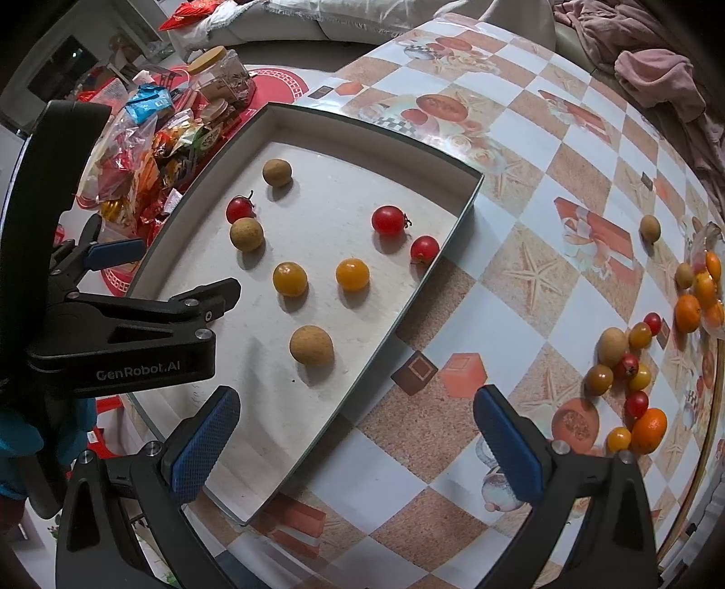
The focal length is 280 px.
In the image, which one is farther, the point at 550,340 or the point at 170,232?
the point at 170,232

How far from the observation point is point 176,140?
456mm

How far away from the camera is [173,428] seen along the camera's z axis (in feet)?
0.612

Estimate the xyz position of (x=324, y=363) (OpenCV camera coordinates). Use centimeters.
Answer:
(-1.9, 3.3, 17.1)

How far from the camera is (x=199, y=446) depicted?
71 millimetres

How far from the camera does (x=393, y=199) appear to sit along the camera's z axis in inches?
7.75

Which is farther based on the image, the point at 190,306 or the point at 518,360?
the point at 518,360

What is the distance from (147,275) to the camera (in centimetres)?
20.3

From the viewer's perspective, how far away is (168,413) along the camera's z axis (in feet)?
0.635

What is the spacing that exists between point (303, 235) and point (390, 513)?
214 mm

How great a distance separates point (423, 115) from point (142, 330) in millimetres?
273

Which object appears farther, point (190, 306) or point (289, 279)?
point (289, 279)

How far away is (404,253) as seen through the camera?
0.617 ft

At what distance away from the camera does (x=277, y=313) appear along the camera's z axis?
0.636 feet

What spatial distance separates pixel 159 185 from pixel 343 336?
21.31 inches

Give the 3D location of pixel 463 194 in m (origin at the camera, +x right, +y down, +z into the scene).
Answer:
(0.079, -0.084, 0.181)

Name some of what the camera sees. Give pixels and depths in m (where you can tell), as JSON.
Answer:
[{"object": "shallow grey tray", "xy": [449, 227]}, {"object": "checkered tablecloth", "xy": [521, 190], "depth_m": 0.182}, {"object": "single longan", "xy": [649, 228]}]

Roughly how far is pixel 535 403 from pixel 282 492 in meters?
0.194
